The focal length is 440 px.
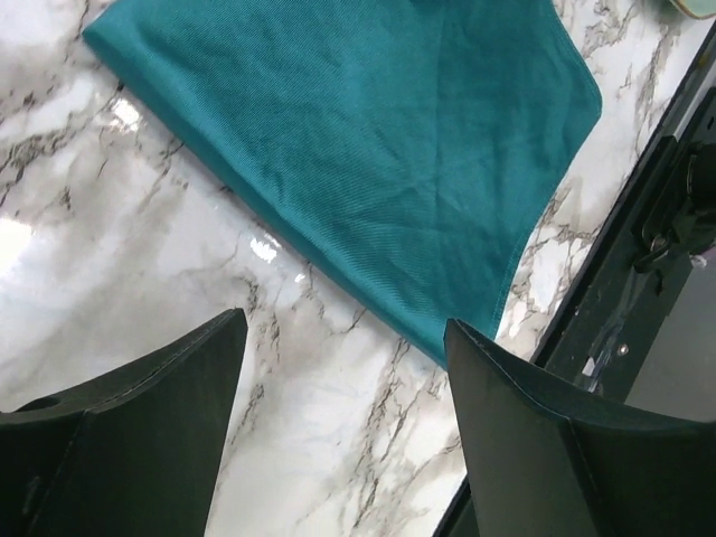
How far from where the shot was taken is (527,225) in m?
0.305

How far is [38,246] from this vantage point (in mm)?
163

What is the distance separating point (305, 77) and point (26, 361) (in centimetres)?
16.8

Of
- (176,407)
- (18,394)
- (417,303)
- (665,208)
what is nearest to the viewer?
(176,407)

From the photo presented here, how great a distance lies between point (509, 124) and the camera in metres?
0.283

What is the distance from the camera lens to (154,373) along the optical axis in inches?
3.68

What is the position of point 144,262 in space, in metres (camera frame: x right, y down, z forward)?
(-0.091, -0.005, 0.183)

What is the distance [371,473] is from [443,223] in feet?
0.510

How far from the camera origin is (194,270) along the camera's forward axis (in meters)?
0.194

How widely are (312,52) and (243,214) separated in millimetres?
85

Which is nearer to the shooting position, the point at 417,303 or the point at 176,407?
the point at 176,407

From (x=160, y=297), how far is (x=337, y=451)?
12.9 centimetres

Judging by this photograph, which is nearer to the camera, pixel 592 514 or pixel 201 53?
pixel 592 514

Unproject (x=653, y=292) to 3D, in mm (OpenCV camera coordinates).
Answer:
(278, 18, 412)

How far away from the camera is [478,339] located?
0.388ft

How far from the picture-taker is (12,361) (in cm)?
16.3

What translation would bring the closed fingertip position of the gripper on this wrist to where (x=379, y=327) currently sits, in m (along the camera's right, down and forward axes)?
(0.017, 0.012, 0.102)

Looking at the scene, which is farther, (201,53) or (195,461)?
(201,53)

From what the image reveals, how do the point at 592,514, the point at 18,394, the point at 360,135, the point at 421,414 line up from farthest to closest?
the point at 421,414, the point at 360,135, the point at 18,394, the point at 592,514

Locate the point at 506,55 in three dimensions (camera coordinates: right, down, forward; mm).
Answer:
(92, -139, 277)

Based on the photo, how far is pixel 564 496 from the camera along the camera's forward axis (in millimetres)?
64

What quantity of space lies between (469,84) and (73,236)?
22.3 cm

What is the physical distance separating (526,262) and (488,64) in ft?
0.443

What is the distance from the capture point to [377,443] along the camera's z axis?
25.9 centimetres

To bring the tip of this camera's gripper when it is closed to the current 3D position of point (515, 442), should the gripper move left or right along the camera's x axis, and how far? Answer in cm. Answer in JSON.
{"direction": "right", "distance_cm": 3.6}

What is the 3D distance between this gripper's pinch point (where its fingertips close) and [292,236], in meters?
0.078

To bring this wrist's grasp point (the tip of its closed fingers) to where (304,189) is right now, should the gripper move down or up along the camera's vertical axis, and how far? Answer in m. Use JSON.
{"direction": "up", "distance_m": 0.060}
